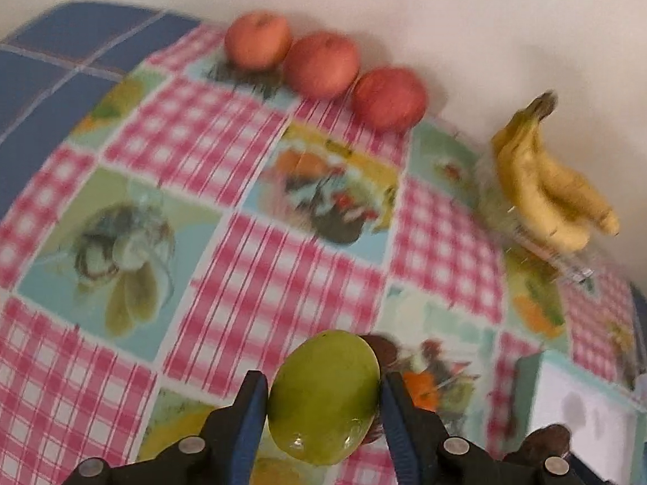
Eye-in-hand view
will need to grip the smooth green fruit, how wide is it
Answer in centimeters. Answer in JSON.
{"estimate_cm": 3.6}
